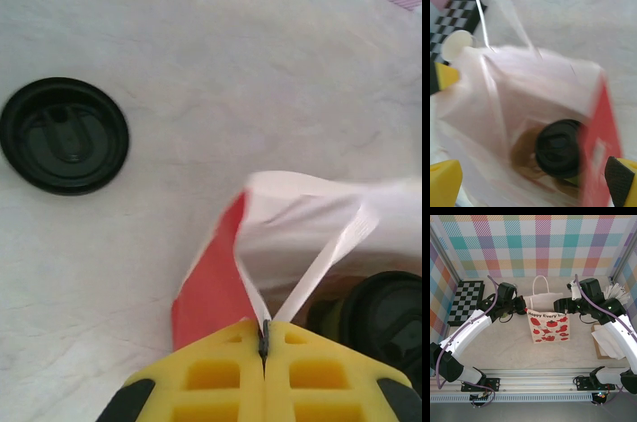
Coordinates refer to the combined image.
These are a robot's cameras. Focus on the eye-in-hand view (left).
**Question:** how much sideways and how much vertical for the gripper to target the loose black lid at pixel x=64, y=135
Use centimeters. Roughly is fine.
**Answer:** 16 cm to the left / 0 cm up

